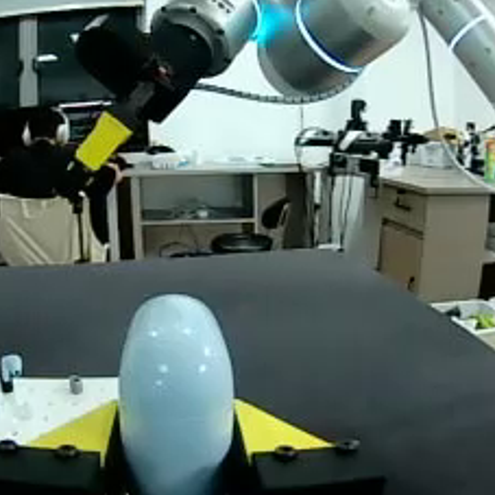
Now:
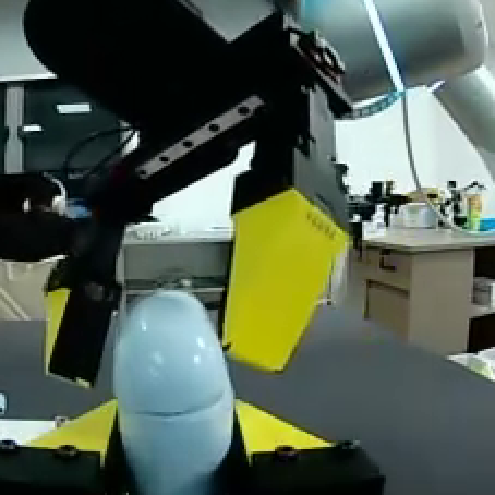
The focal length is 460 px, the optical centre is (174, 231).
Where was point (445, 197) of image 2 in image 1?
[464, 138]
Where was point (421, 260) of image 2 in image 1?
[437, 202]
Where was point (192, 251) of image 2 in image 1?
[209, 183]
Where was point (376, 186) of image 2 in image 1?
[394, 124]
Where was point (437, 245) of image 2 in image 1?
[453, 188]
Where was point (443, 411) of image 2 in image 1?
[443, 379]
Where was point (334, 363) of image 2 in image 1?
[342, 318]
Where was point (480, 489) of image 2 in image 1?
[468, 469]
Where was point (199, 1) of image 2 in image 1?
moved
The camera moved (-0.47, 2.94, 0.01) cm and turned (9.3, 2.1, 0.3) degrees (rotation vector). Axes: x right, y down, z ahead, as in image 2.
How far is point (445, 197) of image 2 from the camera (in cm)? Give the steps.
Same point in image 1: (464, 138)
Lens distortion: too large to triangulate
Depth ≈ 225.4 cm
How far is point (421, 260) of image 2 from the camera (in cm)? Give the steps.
Same point in image 1: (437, 202)
Lens distortion: too large to triangulate
Depth ≈ 162.0 cm
